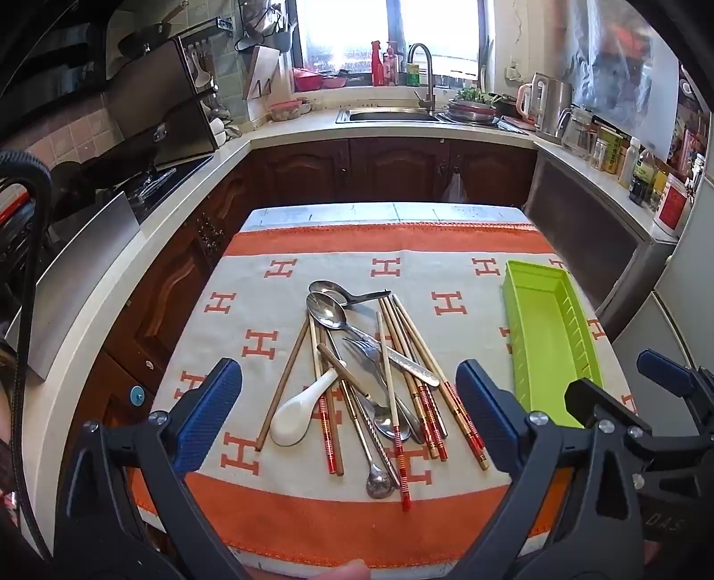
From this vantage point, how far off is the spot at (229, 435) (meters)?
0.250 meters.
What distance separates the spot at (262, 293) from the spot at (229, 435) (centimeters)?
22.4 centimeters.
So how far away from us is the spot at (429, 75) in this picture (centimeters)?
100.9 centimeters.
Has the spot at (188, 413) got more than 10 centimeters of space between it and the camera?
No.
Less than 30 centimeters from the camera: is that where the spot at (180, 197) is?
No.
